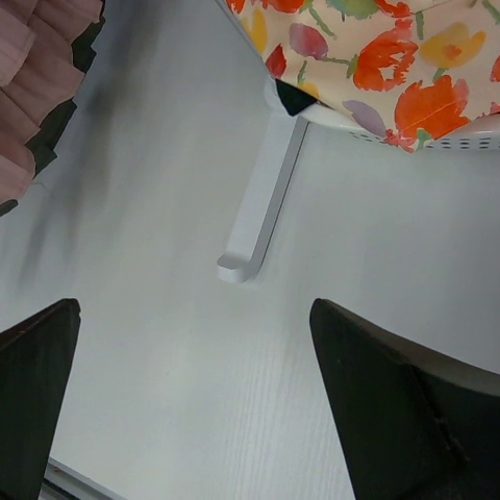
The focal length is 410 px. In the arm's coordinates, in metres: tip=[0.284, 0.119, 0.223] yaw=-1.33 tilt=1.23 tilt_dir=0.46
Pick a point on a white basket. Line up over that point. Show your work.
White basket: pixel (492, 132)
Spot straight below the gripper: (339, 344)
Gap right in the image: about 0.115 m
Gap up in the image: about 0.102 m
Image right, in the arm's axes = (cos(yaw), sin(yaw)) = (cos(-1.33), sin(-1.33)) = (0.238, -0.971)
Image up, in the arm's axes = (-sin(yaw), cos(yaw)) = (0.971, 0.238)
Move = gap right * image right + gap up * image up = 0.115 * (0.238, -0.971) + 0.102 * (0.971, 0.238) = (0.126, -0.087) m
New position = tip + move = (0.284, 0.119) + (0.126, -0.087) = (0.410, 0.032) m
Length of the move = sqrt(0.126^2 + (-0.087)^2) = 0.153 m
Already lined up (within 0.02 m)? 0.153 >= 0.02, so no
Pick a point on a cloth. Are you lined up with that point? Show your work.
Cloth: pixel (414, 68)
Spot straight below the gripper: (339, 344)
Gap right in the image: about 0.084 m
Gap up in the image: about 0.140 m
Image right, in the arm's axes = (cos(yaw), sin(yaw)) = (cos(-1.33), sin(-1.33)) = (0.238, -0.971)
Image up, in the arm's axes = (-sin(yaw), cos(yaw)) = (0.971, 0.238)
Move = gap right * image right + gap up * image up = 0.084 * (0.238, -0.971) + 0.140 * (0.971, 0.238) = (0.156, -0.048) m
New position = tip + move = (0.284, 0.119) + (0.156, -0.048) = (0.440, 0.071) m
Length of the move = sqrt(0.156^2 + (-0.048)^2) = 0.163 m
Lined up (within 0.02 m)? 0.163 >= 0.02, so no
